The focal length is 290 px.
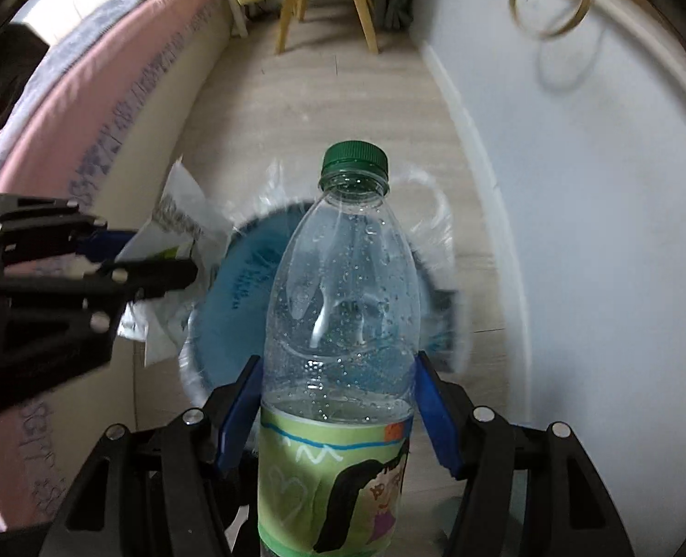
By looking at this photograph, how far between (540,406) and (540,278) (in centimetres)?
26.6

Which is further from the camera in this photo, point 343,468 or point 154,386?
point 154,386

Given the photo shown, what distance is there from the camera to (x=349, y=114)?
745 mm

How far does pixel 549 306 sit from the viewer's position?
0.44 m

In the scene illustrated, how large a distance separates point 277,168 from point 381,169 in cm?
65.7

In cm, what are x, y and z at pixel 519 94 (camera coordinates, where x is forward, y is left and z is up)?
(41.6, -38.5, 40.7)

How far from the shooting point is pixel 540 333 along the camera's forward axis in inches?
18.24

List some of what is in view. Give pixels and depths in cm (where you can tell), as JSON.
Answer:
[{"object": "wrapper", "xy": [173, 226]}, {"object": "bottle", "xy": [345, 318], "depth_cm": 9.1}, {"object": "bin", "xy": [233, 318]}]

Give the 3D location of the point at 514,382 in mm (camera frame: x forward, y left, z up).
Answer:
(515, -391, -233)

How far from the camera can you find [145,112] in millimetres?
456

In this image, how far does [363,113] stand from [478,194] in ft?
1.38

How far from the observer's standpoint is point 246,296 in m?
0.27

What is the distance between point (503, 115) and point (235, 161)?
0.72 m

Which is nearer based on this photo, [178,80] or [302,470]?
[302,470]

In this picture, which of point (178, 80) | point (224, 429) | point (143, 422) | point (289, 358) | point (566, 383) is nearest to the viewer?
point (224, 429)

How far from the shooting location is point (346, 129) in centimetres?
72.6

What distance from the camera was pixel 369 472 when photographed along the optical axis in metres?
0.07

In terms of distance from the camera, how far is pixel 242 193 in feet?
2.20
